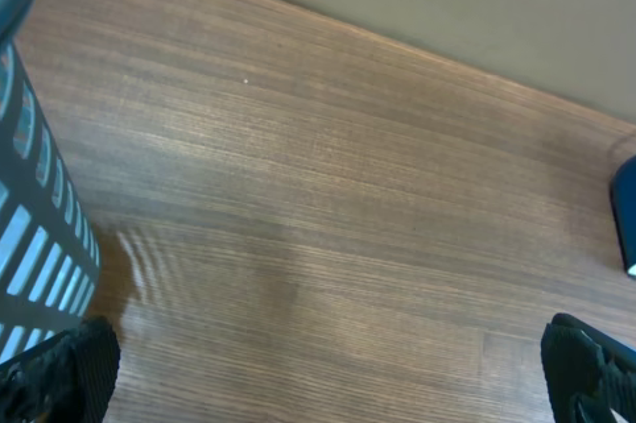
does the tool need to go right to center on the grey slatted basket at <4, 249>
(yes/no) no
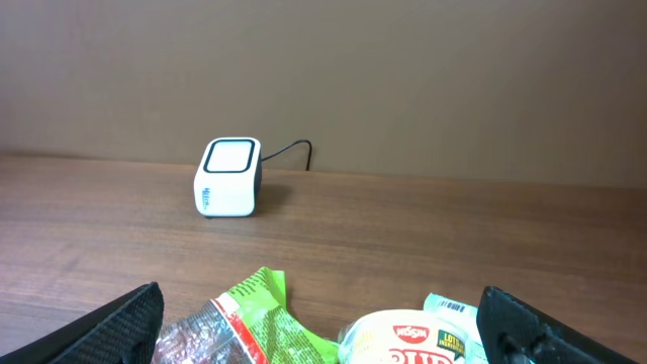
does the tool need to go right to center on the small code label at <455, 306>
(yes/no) yes
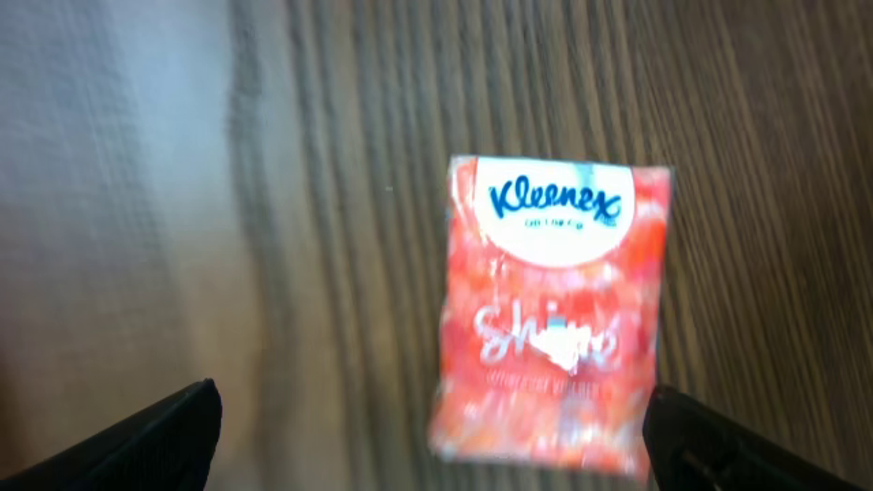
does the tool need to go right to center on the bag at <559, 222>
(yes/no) yes
